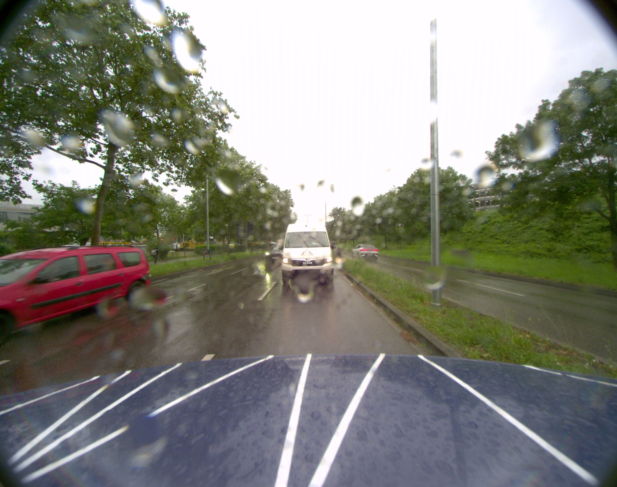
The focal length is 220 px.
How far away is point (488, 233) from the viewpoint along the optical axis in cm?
2517

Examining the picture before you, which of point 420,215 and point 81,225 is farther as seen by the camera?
point 81,225

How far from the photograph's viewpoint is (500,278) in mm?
10932

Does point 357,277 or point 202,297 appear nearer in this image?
point 202,297

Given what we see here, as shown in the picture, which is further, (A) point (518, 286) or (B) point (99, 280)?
(A) point (518, 286)

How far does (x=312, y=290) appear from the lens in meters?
7.72

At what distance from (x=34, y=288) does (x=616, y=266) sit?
65.2ft

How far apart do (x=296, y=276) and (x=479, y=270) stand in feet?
38.5

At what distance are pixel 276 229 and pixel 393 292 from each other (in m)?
51.2

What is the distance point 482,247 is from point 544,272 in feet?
42.0

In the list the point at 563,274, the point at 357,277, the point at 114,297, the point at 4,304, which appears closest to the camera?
the point at 4,304

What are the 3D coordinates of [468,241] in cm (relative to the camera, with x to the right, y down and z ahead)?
(1964, -48, 2686)

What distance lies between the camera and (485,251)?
1978cm

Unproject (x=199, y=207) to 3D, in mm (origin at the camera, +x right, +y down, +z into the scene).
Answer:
(-11305, -3899, 22179)

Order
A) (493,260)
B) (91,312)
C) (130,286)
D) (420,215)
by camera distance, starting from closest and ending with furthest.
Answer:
(91,312)
(130,286)
(493,260)
(420,215)

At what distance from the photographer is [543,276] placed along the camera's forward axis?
31.2ft

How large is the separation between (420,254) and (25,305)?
26.9 meters

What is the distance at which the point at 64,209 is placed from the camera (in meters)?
22.6

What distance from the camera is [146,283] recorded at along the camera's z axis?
21.6 ft

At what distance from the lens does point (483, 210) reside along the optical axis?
33.1 m

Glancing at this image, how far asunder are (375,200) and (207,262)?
1227 inches

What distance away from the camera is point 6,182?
8356mm

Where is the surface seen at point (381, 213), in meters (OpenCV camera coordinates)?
(12.11, -5.51, 36.72)
